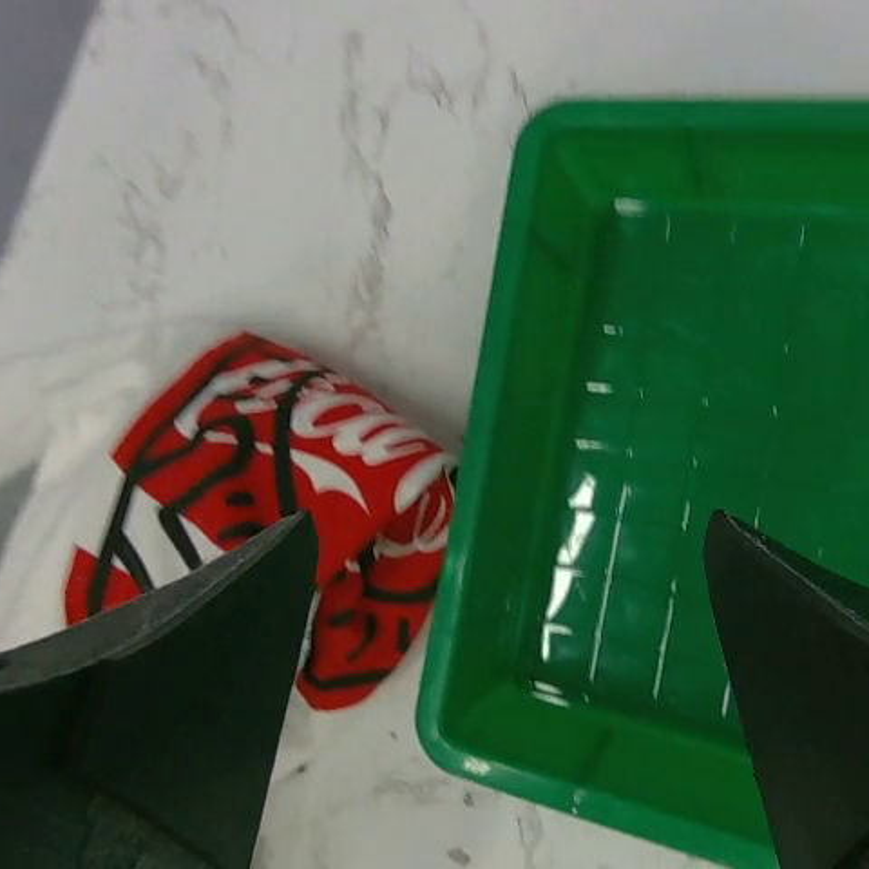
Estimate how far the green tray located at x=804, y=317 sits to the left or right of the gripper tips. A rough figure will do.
12 centimeters right
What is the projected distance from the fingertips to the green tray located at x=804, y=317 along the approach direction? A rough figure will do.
14 centimeters
